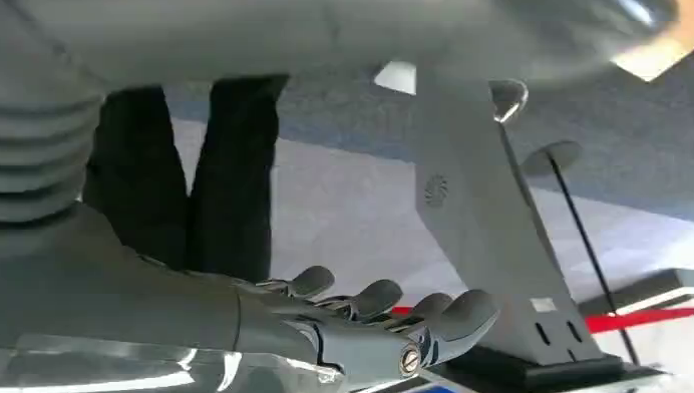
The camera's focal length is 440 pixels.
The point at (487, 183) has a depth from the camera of 1.13 meters.
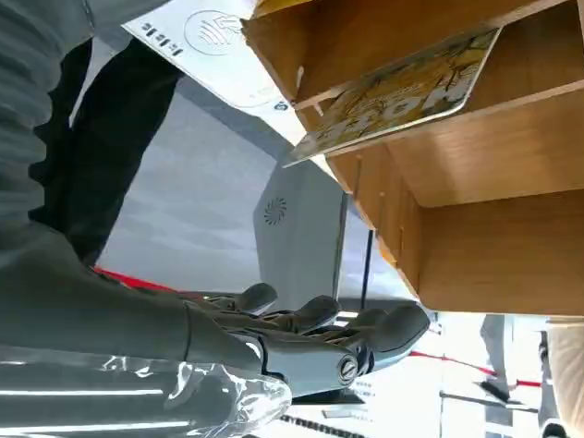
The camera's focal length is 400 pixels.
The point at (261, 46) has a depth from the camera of 0.15 meters.
